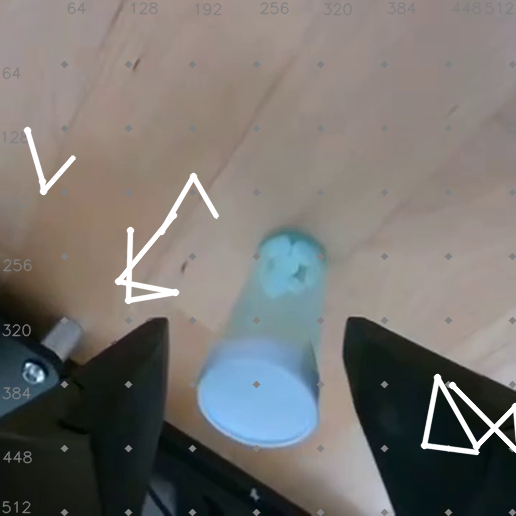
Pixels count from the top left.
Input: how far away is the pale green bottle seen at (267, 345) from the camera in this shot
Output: Roughly 4.0 in from the viewpoint.
